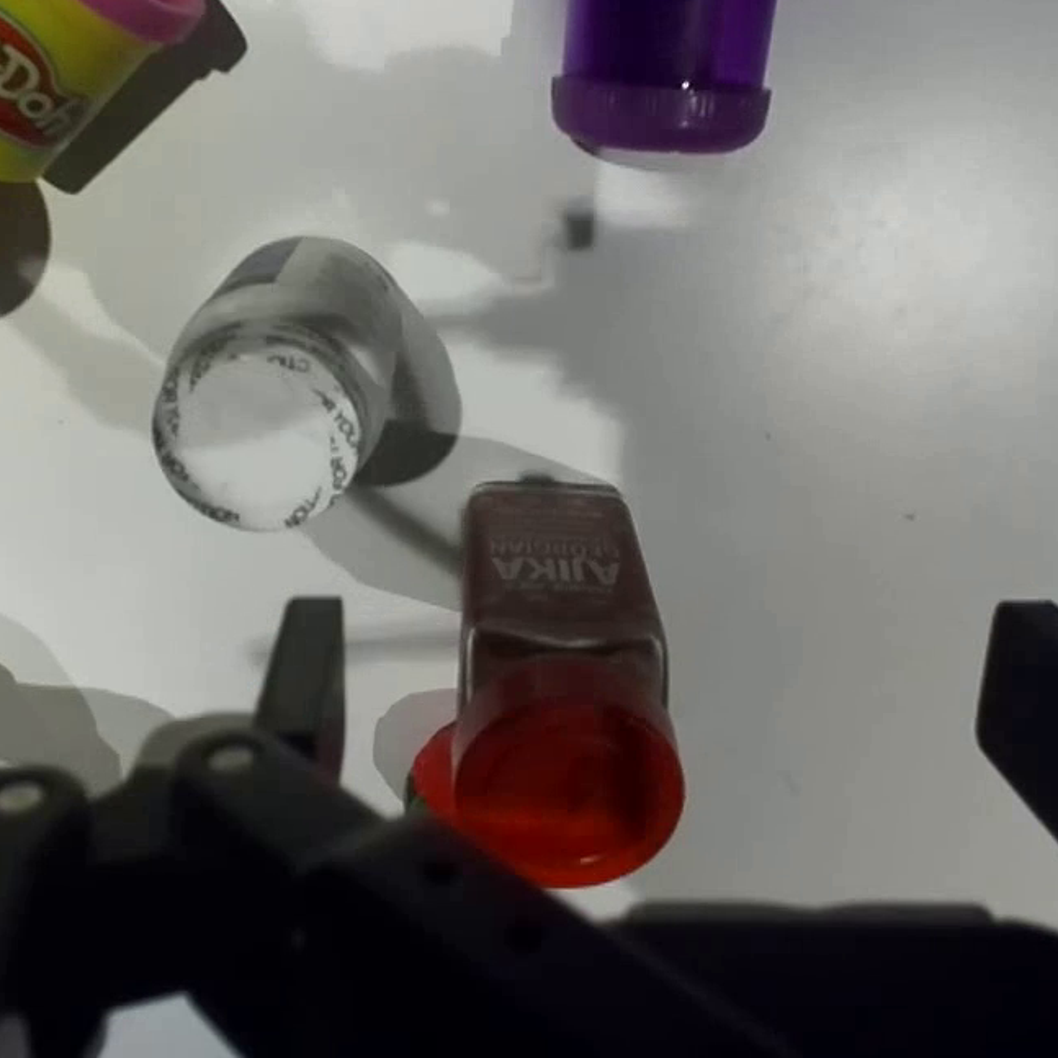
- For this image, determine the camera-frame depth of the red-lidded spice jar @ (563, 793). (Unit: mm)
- The camera sees the red-lidded spice jar @ (563, 793) at a depth of 226 millimeters.
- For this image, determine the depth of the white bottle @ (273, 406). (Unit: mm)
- The camera sees the white bottle @ (273, 406) at a depth of 223 millimeters.
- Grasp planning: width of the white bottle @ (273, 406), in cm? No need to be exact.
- From the image, the width of the white bottle @ (273, 406) is estimated at 4 centimeters.
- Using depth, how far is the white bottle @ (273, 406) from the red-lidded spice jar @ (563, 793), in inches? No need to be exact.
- Measured in 3D, the distance from the white bottle @ (273, 406) to the red-lidded spice jar @ (563, 793) is 4 inches.
